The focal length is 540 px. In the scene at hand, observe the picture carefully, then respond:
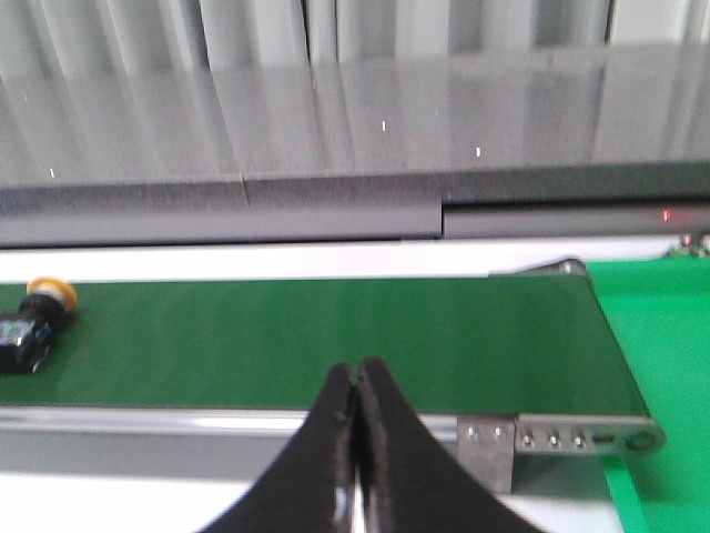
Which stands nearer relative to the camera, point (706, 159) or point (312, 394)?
point (312, 394)

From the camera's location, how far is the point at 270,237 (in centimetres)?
66.7

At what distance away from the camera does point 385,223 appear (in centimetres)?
64.0

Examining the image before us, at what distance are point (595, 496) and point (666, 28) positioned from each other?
1024mm

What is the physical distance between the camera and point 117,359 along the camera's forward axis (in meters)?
0.399

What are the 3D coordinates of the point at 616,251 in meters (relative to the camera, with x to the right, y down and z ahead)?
(0.284, -0.002, 0.590)

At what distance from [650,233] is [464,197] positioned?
21.4 centimetres

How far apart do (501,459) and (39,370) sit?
1.063ft

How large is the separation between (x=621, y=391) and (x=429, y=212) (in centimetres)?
33.0

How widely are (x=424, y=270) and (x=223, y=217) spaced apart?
25.0cm

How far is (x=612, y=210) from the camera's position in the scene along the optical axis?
1.985 ft

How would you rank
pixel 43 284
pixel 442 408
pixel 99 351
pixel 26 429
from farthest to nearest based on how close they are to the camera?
1. pixel 43 284
2. pixel 99 351
3. pixel 26 429
4. pixel 442 408

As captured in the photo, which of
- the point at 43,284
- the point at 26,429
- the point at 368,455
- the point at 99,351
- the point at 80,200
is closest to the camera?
the point at 368,455

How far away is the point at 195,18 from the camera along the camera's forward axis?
47.12 inches

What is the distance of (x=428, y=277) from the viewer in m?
0.451

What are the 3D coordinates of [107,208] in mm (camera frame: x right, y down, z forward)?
(-292, -54, 658)

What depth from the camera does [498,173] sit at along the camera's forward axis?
22.84 inches

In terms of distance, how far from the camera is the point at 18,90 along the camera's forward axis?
1.118 m

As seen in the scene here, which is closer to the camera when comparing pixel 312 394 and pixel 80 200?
pixel 312 394

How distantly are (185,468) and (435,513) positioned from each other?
38.3cm

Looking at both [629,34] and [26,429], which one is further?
[629,34]

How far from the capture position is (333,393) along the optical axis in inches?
3.80

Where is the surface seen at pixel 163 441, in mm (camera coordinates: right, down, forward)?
(-145, 145, 424)
